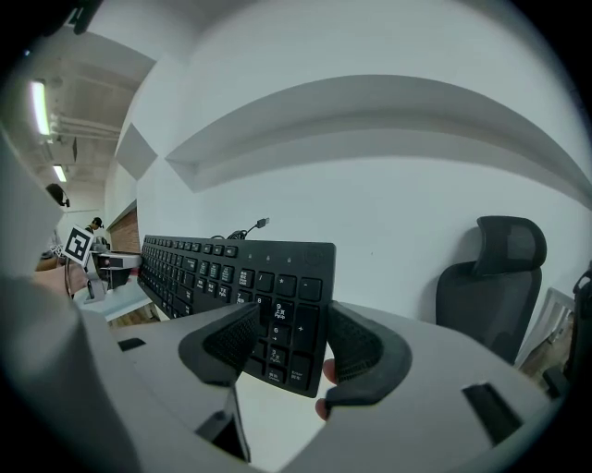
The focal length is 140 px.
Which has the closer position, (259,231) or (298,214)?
(298,214)

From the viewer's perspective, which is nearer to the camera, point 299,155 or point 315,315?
point 315,315

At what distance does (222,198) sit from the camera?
0.54 m

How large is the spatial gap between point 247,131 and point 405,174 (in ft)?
1.73

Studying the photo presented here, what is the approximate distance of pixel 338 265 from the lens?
0.42 metres

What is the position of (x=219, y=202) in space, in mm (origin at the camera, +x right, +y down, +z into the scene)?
(-324, -129, 544)

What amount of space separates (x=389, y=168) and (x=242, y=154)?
511 millimetres

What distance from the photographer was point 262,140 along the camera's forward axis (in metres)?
0.45

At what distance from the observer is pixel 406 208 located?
0.34 metres

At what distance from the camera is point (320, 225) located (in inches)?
16.82

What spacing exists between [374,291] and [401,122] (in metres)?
0.55

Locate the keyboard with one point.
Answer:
(213, 263)

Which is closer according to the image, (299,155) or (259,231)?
(299,155)

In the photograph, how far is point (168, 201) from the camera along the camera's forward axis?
470mm

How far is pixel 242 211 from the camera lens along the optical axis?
51.0cm

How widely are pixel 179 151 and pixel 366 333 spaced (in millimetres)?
734

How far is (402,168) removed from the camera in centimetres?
32.7

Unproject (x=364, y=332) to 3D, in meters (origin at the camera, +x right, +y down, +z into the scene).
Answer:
(0.037, 0.054, 0.062)
